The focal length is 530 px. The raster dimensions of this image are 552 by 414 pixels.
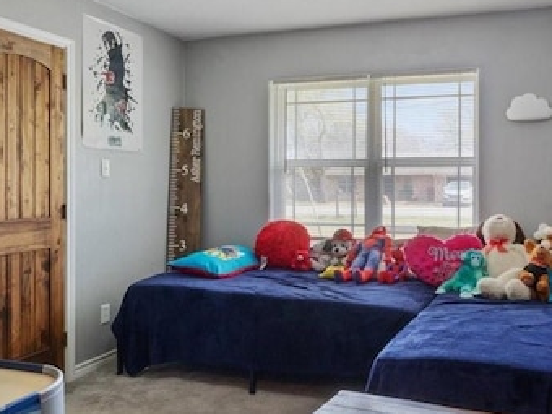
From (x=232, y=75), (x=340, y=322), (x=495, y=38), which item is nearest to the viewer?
(x=340, y=322)

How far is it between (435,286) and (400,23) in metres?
1.90

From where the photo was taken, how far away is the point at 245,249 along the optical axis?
4024 millimetres

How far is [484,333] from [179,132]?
9.88ft

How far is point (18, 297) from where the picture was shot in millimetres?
3208

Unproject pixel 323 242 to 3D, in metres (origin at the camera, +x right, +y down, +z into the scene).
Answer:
(0.36, 0.26, 3.86)

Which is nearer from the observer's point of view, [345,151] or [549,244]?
[549,244]

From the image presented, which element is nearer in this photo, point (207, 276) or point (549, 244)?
point (549, 244)

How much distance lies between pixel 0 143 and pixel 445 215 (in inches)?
109

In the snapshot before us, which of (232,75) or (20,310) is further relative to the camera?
(232,75)

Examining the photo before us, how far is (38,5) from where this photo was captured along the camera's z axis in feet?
10.5

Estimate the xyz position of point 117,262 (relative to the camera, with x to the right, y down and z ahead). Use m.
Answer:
(-1.07, 0.38, 3.88)

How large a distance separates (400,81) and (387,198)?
86 centimetres

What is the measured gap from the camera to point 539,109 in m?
3.32

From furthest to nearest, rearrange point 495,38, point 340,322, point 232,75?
point 232,75 → point 495,38 → point 340,322

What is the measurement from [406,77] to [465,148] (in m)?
0.66

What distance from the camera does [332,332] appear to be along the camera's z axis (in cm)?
293

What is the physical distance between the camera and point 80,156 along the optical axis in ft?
11.6

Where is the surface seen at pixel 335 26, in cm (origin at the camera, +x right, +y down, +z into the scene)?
(46, -136, 394)

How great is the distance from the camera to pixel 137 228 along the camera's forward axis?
4045 millimetres

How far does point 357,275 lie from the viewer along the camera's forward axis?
11.0ft

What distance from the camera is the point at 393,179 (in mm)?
3805

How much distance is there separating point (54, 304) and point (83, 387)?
52 cm
